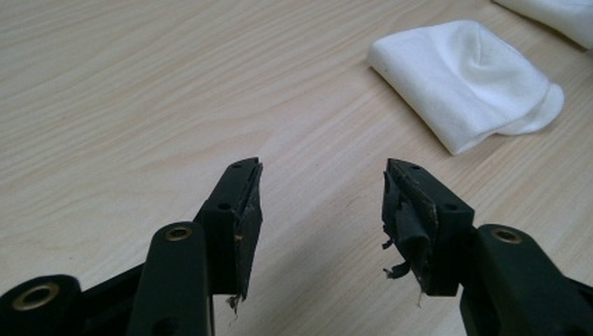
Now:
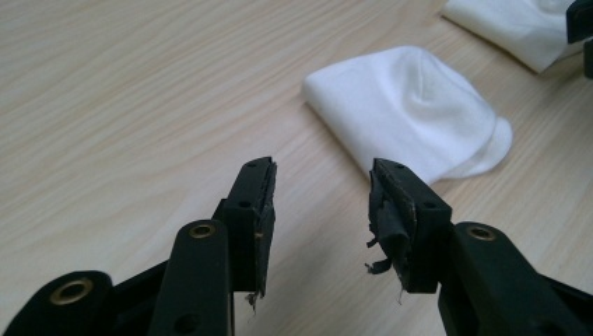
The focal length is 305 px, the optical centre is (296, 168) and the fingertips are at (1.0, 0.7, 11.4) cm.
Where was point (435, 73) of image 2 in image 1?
[493, 41]
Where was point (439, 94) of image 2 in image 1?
[497, 58]
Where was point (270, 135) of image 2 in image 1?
[340, 92]
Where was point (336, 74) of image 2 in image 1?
[401, 40]
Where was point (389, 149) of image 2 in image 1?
[451, 102]
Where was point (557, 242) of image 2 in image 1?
out of view
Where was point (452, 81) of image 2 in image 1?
[509, 49]
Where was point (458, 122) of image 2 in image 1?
[513, 84]
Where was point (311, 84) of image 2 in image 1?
[378, 48]
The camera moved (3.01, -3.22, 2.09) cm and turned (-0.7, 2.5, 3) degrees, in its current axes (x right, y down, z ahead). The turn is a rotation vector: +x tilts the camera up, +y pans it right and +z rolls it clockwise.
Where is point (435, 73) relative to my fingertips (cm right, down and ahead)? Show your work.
In image 1: (493, 41)
Lens distortion: small
Without the rotation = (493, 41) rotated by (0.7, -2.5, -3) degrees = (469, 30)
Shift in y = 30 - 73 = -43 px
Pixels from centre = 30 - 168 = -138 px
Depth = (focal length × move down - pixels from centre × move ahead) / shift = (305 × (-3.22) - (-138) × 2.09) / (-43) = (-982.1 - (-288.42)) / (-43) = -693.68 / (-43) = 16.1 cm
Right of the camera = (x - centre x) × depth / focal length = (435 - 296) × 16.1 / 305 = 7.3 cm
Down from the camera = (y - centre y) × depth / focal length = (73 - 168) × 16.1 / 305 = -5.0 cm
From the fingertips = (right, down, depth) - fingertips = (7.3, -5.0, 16.1) - (1.0, 0.7, 11.4) = (6.3, -5.7, 4.7) cm
Would the fingertips close on that exact spot? no
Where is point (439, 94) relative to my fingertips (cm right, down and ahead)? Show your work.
In image 1: (497, 58)
Lens distortion: small
Without the rotation = (497, 58) rotated by (0.7, -2.5, -3) degrees = (473, 47)
Shift in y = 47 - 94 = -47 px
Pixels from centre = 47 - 168 = -121 px
Depth = (focal length × move down - pixels from centre × move ahead) / shift = (305 × (-3.22) - (-121) × 2.09) / (-47) = (-982.1 - (-252.89)) / (-47) = -729.21 / (-47) = 15.5 cm
Right of the camera = (x - centre x) × depth / focal length = (439 - 296) × 15.5 / 305 = 7.3 cm
Down from the camera = (y - centre y) × depth / focal length = (94 - 168) × 15.5 / 305 = -3.8 cm
From the fingertips = (right, down, depth) - fingertips = (7.3, -3.8, 15.5) - (1.0, 0.7, 11.4) = (6.3, -4.5, 4.1) cm
Would the fingertips close on that exact spot? no
